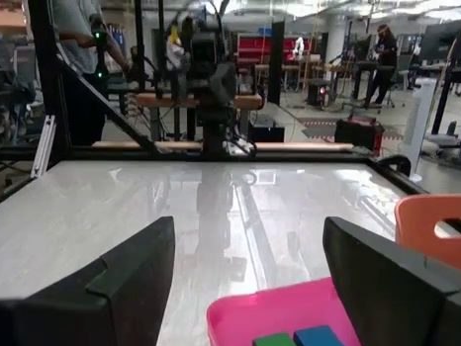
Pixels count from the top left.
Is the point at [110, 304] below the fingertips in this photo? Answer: Yep.
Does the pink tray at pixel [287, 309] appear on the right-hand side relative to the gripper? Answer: Yep.
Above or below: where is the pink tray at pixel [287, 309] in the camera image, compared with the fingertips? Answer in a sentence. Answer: In the camera image, the pink tray at pixel [287, 309] is below the fingertips.
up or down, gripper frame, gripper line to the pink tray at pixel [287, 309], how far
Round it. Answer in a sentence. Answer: I'd say 13 cm down.
